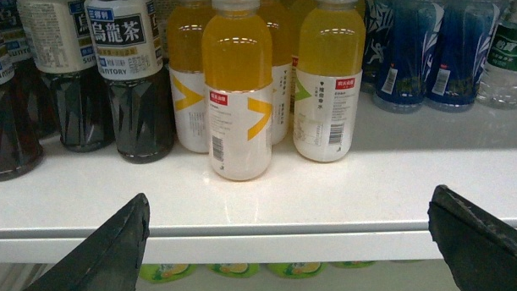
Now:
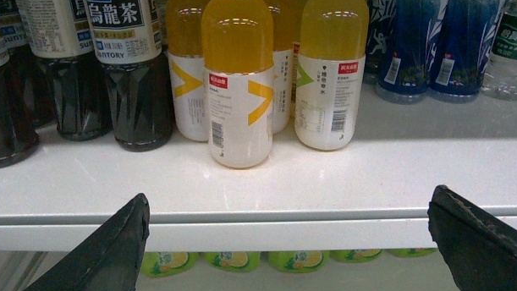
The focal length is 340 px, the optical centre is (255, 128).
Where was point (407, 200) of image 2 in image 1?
[403, 213]
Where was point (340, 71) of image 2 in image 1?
[337, 87]
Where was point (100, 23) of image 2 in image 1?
[103, 41]
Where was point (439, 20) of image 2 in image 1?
[435, 33]
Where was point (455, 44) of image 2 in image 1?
[451, 55]
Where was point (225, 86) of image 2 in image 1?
[225, 103]
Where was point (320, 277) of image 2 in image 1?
[318, 282]
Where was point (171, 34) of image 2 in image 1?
[172, 49]
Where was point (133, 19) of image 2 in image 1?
[135, 37]
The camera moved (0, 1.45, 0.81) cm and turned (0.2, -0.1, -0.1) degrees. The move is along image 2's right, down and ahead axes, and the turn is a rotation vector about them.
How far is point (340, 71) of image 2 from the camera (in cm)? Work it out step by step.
Same point in image 1: (337, 87)
Lens distortion: small
Without the rotation = (337, 87) rotated by (-0.2, 0.1, 0.1) degrees = (338, 88)
Parallax in y = 88 - 71 = 17 px
Pixels from centre = 88 - 128 = -40 px
Depth = (focal length * move down - pixels from centre * move ahead) / parallax = (340 * 1.45 - (-40) * 0.81) / 17 = (493 - (-32.4)) / 17 = 525.4 / 17 = 30.9 cm
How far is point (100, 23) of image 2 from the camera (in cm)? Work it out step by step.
Same point in image 1: (103, 41)
Lens distortion: small
Without the rotation = (103, 41) rotated by (-0.2, 0.1, 0.1) degrees = (104, 42)
Parallax in y = 42 - 23 = 19 px
Pixels from centre = 42 - 128 = -86 px
Depth = (focal length * move down - pixels from centre * move ahead) / parallax = (340 * 1.45 - (-86) * 0.81) / 19 = (493 - (-69.66)) / 19 = 562.66 / 19 = 29.6 cm
